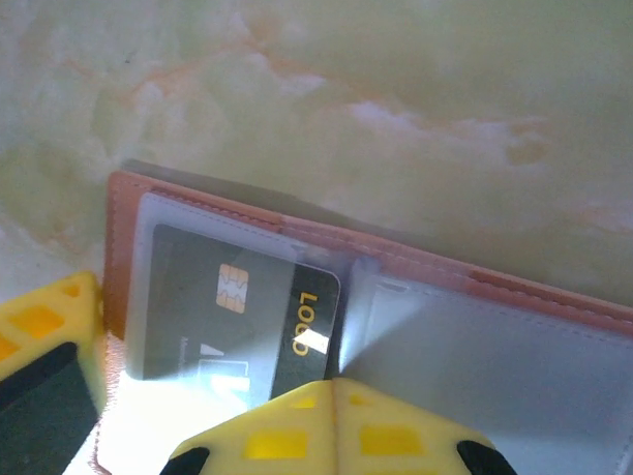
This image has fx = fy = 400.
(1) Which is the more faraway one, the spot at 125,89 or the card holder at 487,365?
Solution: The spot at 125,89.
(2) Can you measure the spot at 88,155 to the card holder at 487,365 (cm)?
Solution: ~12.8 cm.
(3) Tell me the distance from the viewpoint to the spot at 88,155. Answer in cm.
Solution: ~12.7 cm.
